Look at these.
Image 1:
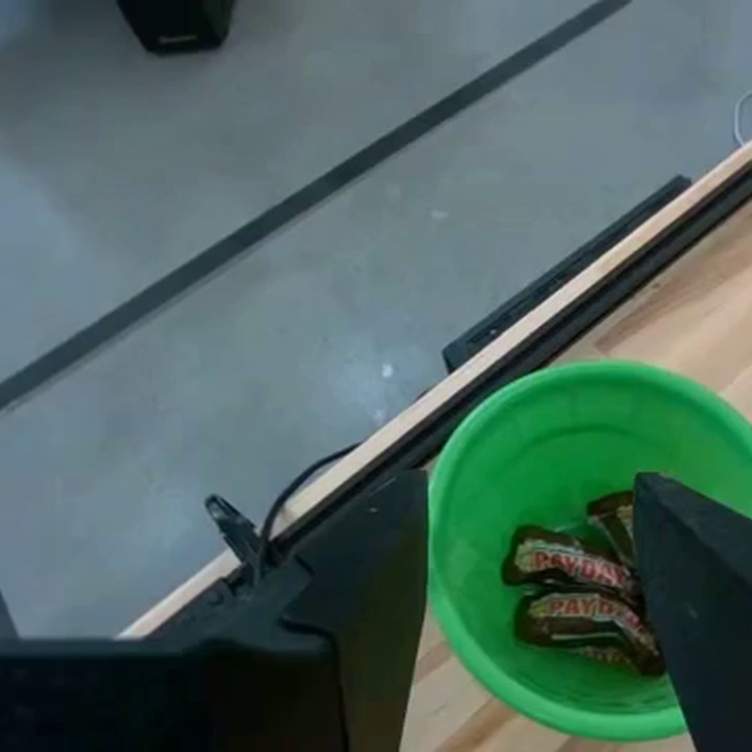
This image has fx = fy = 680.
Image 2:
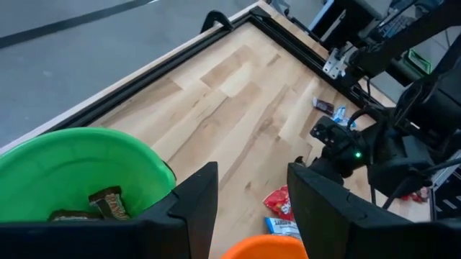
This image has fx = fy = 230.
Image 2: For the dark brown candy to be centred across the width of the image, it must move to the right.
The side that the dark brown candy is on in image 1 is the right.
